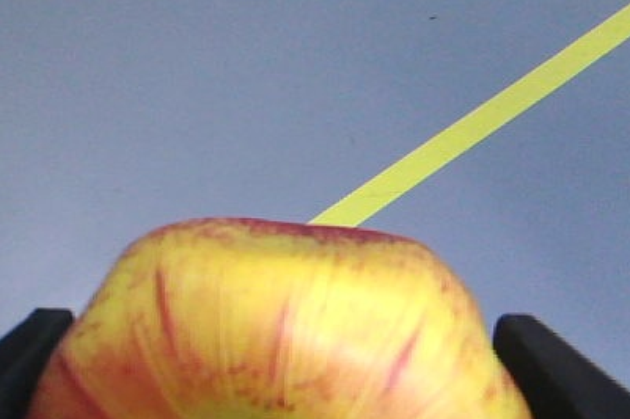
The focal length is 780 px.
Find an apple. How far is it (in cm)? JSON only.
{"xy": [277, 399], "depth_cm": 8.8}
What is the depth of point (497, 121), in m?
1.378
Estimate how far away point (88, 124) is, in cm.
143.2
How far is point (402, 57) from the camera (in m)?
1.471
